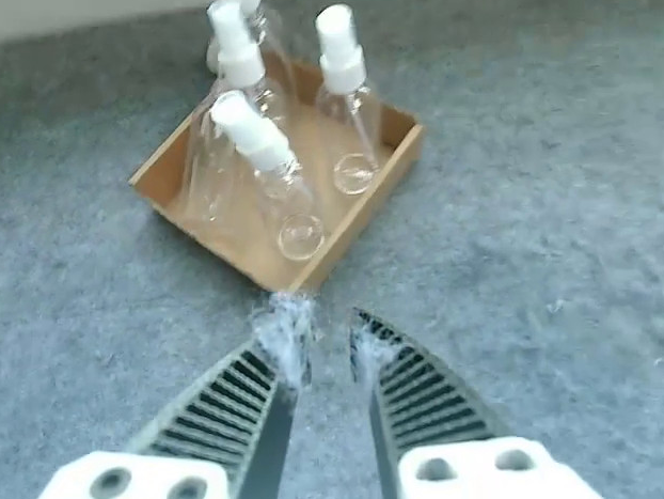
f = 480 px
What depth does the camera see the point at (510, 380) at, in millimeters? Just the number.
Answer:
303
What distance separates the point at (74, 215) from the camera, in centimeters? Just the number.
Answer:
39.3
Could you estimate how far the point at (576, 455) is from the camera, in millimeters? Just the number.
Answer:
283
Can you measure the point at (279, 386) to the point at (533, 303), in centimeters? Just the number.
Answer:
25.8
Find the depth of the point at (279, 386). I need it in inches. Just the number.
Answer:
4.1
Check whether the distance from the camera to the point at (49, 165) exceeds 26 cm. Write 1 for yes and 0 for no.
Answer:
1
